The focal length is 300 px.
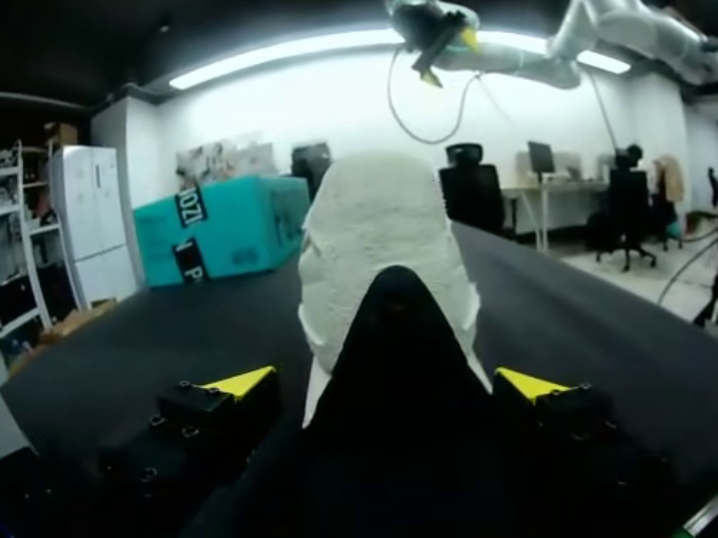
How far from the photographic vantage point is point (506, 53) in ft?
1.807

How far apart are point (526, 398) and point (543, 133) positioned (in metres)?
3.945

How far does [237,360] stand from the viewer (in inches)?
8.31

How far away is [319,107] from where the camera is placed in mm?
2939

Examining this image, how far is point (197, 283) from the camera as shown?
0.470m

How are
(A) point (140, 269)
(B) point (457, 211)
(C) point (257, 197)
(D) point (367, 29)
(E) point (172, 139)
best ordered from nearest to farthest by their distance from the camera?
(C) point (257, 197) < (B) point (457, 211) < (D) point (367, 29) < (A) point (140, 269) < (E) point (172, 139)

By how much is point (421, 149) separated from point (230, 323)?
3.135 m

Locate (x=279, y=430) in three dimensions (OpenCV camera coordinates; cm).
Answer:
(-4.2, 8.1, 13.4)

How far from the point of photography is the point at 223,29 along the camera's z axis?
7.007ft

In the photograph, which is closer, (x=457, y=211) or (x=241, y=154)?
(x=457, y=211)

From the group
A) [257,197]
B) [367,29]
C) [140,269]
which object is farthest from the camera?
[140,269]

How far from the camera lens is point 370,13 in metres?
2.179

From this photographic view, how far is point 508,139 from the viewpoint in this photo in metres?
2.952

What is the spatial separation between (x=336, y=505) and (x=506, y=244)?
436mm

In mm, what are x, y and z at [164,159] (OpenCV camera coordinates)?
(-2505, -1345, 3071)

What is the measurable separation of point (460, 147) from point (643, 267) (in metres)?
2.056

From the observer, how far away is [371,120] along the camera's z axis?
2959 mm

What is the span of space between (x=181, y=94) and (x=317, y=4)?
205.9 centimetres

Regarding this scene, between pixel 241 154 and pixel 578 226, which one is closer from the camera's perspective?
pixel 241 154

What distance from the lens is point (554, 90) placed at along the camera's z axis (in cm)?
275.0

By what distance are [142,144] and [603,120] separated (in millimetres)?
5977

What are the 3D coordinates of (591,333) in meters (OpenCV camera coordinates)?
(0.156, 0.046, 0.156)

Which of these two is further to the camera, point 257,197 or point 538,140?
point 538,140
